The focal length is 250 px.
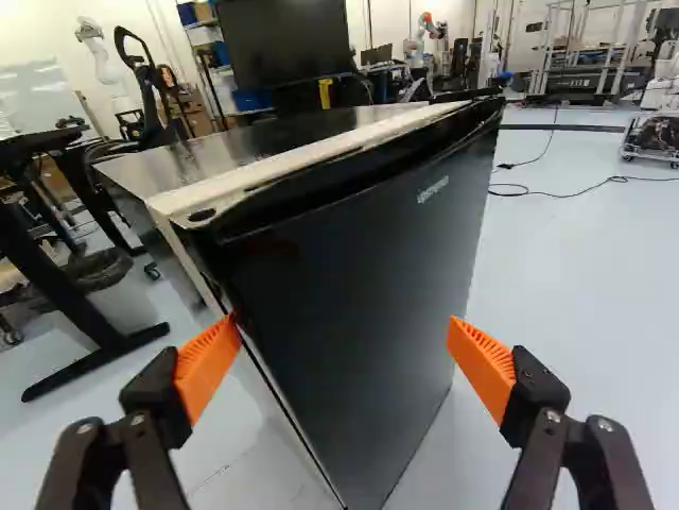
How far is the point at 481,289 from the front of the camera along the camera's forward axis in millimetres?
1150

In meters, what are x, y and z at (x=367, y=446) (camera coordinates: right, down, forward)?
(0.026, 0.279, 0.389)

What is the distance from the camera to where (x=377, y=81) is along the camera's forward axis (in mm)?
6165

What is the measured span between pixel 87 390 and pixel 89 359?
0.431ft

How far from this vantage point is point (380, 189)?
0.208 metres

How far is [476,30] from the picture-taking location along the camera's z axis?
7.556 m

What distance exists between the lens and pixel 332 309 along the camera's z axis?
214mm

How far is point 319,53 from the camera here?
3.036 m

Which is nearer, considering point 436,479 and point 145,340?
point 436,479

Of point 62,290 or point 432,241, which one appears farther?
point 62,290

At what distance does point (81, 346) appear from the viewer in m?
1.162

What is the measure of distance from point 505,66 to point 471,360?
34.601ft

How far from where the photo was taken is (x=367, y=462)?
41.4 cm

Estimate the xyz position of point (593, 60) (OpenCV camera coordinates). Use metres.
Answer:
(4.568, -3.872, 4.525)

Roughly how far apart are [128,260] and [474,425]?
1.441 m

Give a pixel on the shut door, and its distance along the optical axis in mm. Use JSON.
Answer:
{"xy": [350, 288], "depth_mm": 223}

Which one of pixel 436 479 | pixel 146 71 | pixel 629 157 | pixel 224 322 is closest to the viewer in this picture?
pixel 224 322

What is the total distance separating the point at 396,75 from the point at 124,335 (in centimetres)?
791.6
